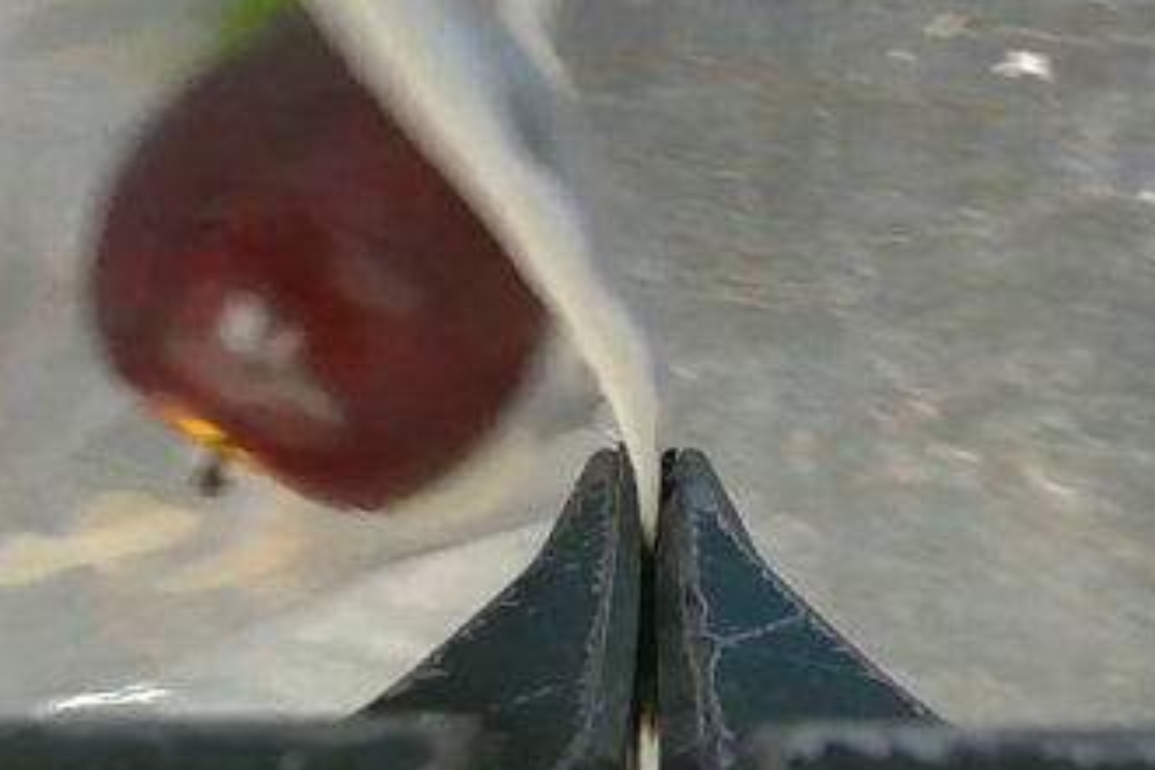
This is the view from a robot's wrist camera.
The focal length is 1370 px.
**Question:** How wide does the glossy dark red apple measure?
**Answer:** 7.5 centimetres

